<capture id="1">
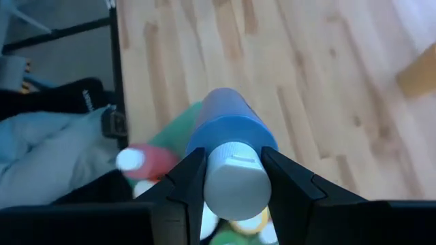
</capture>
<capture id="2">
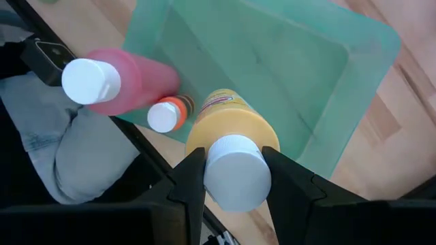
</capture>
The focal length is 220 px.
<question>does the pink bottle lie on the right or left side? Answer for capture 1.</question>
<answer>Left</answer>
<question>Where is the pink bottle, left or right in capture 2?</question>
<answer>Left</answer>
